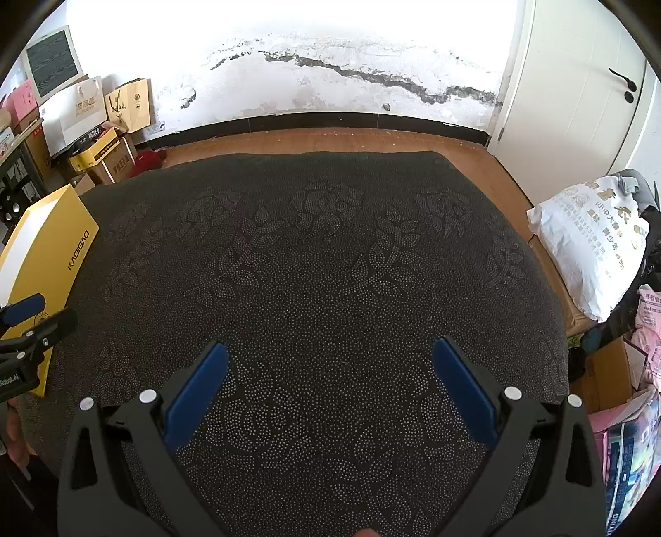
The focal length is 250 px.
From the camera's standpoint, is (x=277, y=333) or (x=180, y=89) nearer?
(x=277, y=333)

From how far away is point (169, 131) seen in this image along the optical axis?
1244 mm

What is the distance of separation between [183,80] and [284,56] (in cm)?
62.5

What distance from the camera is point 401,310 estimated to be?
9.03 inches

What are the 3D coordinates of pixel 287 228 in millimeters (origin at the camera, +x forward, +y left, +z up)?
(286, 50, 48)

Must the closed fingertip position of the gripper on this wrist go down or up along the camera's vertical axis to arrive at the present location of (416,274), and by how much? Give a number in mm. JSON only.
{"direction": "up", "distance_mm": 33}

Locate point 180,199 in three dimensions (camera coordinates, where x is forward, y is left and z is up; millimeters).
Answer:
(323, 228, 107)

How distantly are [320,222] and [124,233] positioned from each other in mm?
303

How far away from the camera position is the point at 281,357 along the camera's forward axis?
0.204 metres

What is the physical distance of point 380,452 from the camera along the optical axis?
0.517 ft

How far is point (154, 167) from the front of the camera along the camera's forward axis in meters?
1.169

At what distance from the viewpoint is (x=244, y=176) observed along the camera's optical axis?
34.9cm

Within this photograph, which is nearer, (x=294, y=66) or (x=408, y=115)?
(x=294, y=66)

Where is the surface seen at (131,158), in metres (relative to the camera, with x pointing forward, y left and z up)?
(1.093, 1.243, 0.699)

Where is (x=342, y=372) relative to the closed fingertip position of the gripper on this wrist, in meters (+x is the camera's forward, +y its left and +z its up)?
(0.068, -0.008, -0.048)

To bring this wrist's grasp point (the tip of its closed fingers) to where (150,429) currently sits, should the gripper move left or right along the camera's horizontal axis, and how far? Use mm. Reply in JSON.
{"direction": "left", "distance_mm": 53}

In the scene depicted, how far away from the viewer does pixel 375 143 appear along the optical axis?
4.148ft

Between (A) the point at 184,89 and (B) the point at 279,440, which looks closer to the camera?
(B) the point at 279,440

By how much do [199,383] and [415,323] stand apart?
0.627ft

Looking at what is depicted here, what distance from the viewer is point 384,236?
11.03 inches

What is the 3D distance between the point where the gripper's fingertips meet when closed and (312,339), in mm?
89

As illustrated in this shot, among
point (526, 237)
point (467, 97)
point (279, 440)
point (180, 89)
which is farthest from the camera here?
point (467, 97)

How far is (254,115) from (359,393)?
5.148 feet

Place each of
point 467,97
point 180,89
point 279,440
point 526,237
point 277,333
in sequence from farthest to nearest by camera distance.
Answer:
point 467,97, point 180,89, point 526,237, point 277,333, point 279,440

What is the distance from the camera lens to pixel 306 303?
0.233 metres

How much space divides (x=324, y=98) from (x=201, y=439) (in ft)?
5.091

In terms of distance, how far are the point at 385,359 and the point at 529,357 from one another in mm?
164
